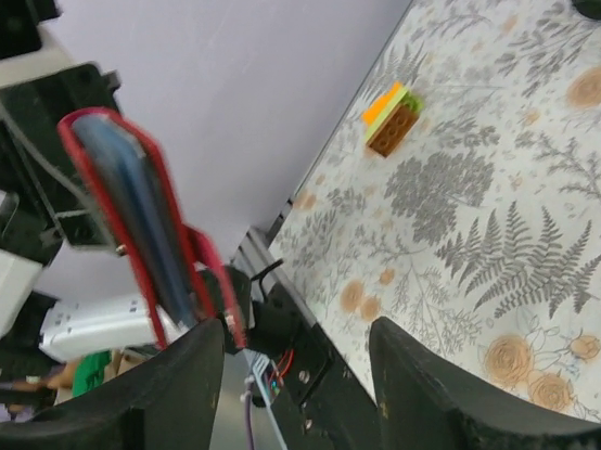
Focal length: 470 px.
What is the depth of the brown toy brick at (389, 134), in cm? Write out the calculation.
True size ≈ 6.5 cm
Opposite edges: (376, 151), (411, 108)
Size in pixels = √((411 − 376)² + (151 − 108)²) = 55 px
Depth = focal length × true size ÷ size in pixels = 470 × 6.5 ÷ 55 = 55.5 cm
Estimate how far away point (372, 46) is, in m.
0.779
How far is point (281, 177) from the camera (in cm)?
84.6
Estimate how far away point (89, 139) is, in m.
0.187
